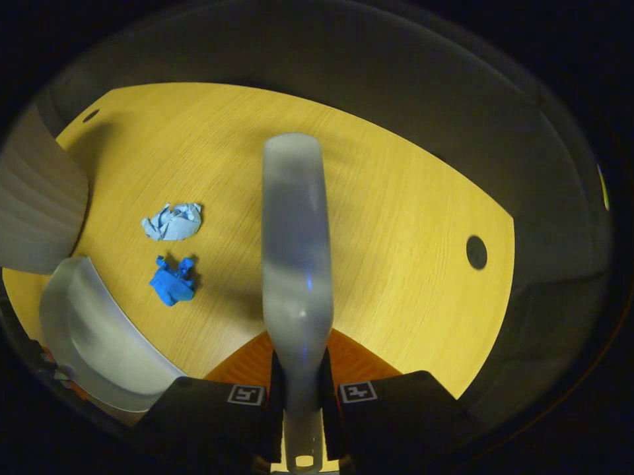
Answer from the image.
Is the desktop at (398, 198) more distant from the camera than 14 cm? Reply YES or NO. YES
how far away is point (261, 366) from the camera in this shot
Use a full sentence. The distance between the lens and point (261, 366) is 8.1 cm.
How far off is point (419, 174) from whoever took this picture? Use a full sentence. Point (419, 174) is at a depth of 31.9 cm.
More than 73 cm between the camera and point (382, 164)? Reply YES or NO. NO
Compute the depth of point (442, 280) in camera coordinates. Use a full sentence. Relative to the camera, point (442, 280) sits at a depth of 27.6 cm.
